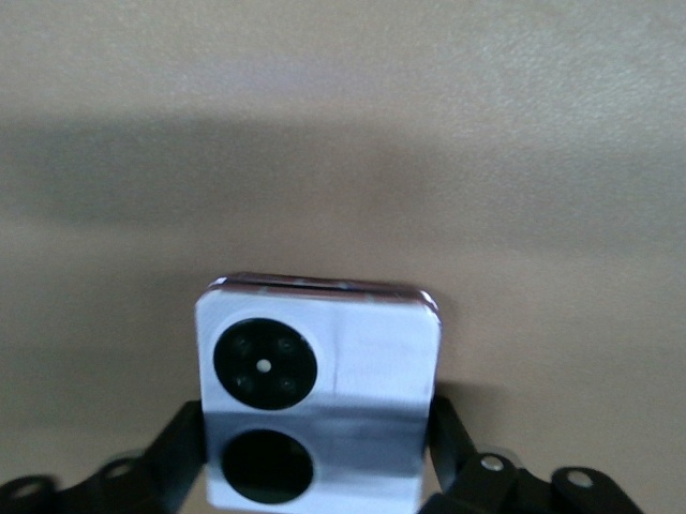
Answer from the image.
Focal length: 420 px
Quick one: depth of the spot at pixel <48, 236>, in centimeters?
It's about 13.2 centimeters away.
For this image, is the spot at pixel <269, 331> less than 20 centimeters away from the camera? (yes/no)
Yes
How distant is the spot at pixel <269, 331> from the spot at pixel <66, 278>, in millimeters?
Best guess: 74 millimeters.
